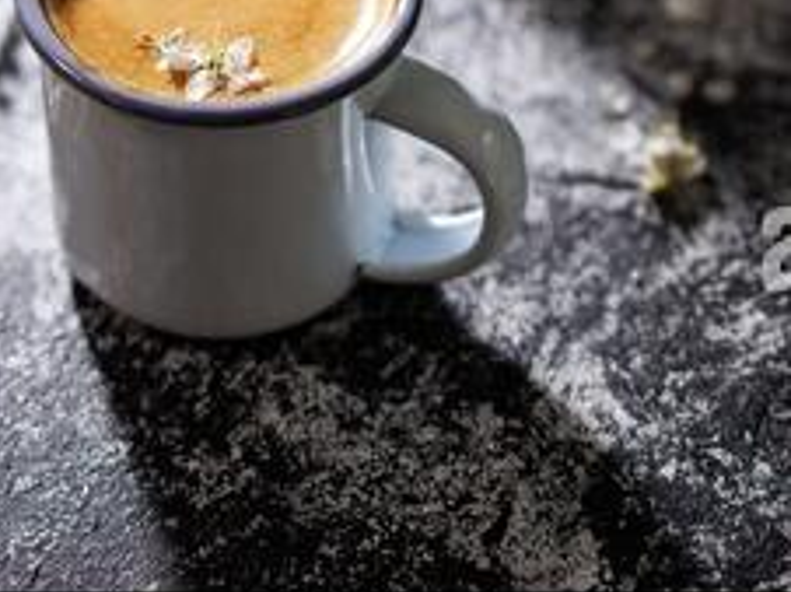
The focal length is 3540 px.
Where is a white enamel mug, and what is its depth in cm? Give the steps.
Location: (260, 162)
Opposite edges: (50, 134), (523, 197)
Size in pixels = √((523 − 50)² + (197 − 134)²) = 477 px
Actual size ≈ 8.6 cm
Depth = focal length × actual size ÷ size in pixels = 3540 × 8.6 ÷ 477 = 63.8 cm
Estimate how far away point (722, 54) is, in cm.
71.6
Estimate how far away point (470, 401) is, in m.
0.65
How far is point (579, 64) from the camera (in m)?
0.72
